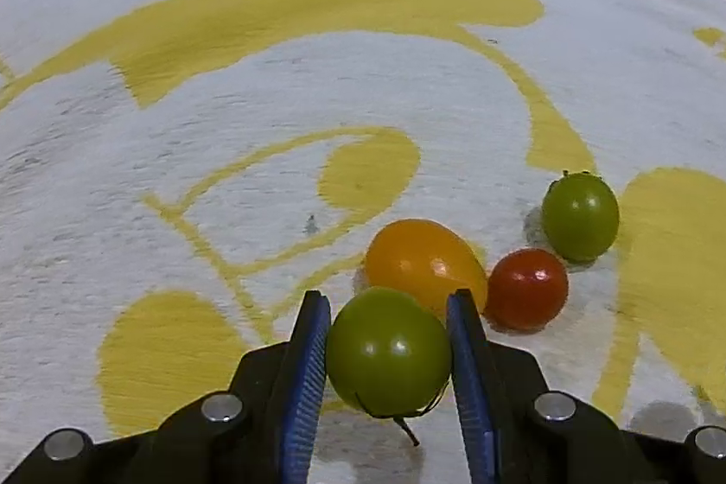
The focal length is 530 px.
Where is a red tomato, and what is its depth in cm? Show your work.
Position in the image: (528, 288)
Endpoints: (521, 334), (533, 248)
Apparent size = √((533 − 521)² + (334 − 248)²) = 87 px
True size ≈ 3.1 cm
Distance = focal length × true size / apparent size = 530 × 3.1 / 87 = 18.9 cm
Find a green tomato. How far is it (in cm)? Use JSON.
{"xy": [387, 350], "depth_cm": 10.5}
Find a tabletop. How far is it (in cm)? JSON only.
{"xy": [48, 136], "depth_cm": 20.6}
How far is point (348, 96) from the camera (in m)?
0.26
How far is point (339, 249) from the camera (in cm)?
19.9
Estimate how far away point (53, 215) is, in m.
0.18
